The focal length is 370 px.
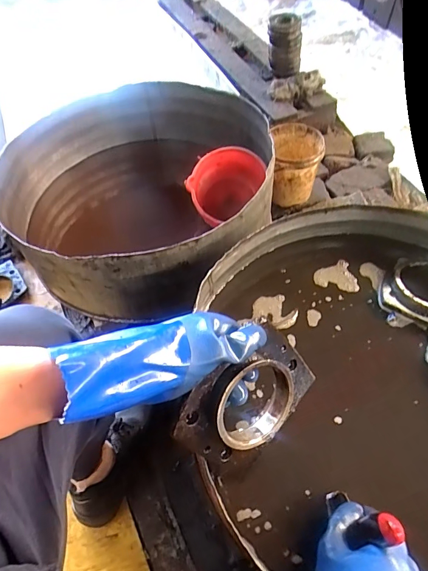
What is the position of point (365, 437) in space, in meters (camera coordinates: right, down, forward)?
(0.199, 0.200, 0.492)

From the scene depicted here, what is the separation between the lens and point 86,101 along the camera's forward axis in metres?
0.878

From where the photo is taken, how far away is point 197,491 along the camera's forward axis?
740 millimetres

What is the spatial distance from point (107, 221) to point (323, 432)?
0.864m

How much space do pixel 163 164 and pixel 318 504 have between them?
91.1 cm

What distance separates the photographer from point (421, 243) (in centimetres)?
66.9

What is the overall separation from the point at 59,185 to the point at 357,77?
134.8 cm

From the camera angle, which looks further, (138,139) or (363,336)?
(138,139)

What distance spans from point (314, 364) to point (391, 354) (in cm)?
12.1

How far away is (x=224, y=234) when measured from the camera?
2.083 ft

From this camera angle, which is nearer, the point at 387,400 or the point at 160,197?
the point at 387,400

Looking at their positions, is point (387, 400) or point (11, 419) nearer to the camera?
point (11, 419)

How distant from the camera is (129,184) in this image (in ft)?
3.583

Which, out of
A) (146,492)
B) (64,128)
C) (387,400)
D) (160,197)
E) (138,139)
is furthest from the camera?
(160,197)

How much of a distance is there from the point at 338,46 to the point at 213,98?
124.0 centimetres

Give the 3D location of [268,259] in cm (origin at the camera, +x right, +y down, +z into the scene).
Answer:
(10.3, -5.0, 70.7)

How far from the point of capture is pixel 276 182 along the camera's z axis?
1010mm

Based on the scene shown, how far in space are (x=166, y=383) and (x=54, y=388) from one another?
0.318 ft

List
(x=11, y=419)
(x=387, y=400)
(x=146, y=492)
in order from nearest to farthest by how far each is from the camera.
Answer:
(x=11, y=419), (x=387, y=400), (x=146, y=492)

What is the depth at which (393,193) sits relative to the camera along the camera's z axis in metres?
1.144

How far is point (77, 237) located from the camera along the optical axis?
1.098 meters

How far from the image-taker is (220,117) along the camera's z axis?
946 mm

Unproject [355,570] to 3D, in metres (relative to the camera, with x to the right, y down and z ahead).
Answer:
(0.122, 0.245, 0.322)
